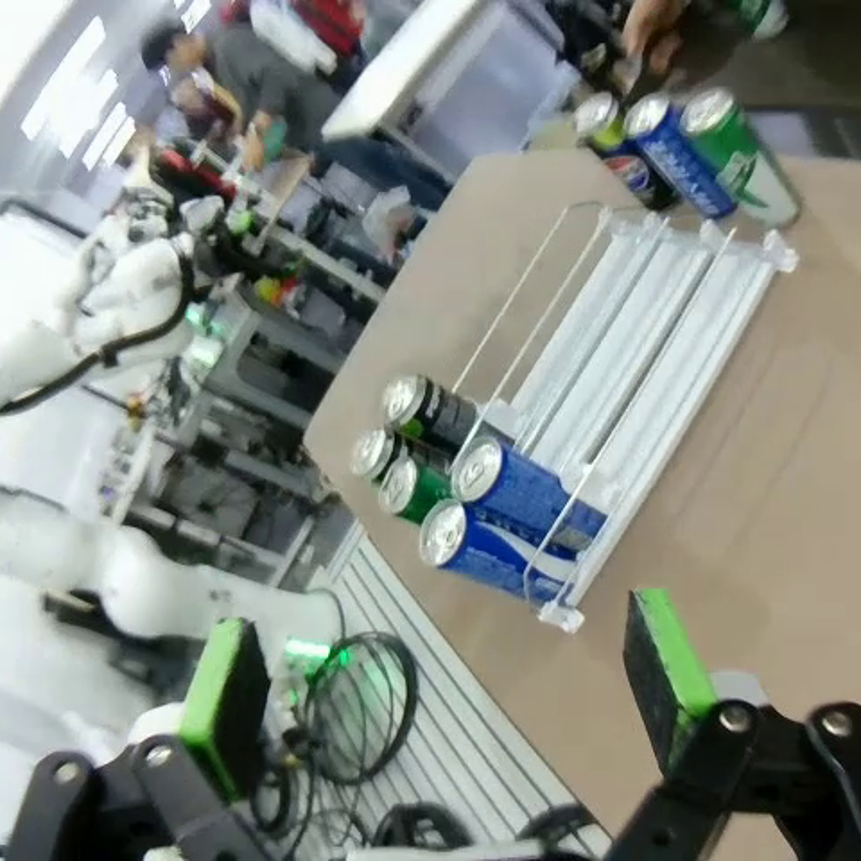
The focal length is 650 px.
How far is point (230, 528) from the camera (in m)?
3.265
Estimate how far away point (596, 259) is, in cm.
69.9
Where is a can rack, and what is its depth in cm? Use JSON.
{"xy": [608, 399], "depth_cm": 59.6}
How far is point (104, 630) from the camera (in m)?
3.045
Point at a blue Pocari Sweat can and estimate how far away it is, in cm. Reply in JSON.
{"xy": [465, 546], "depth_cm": 46.3}
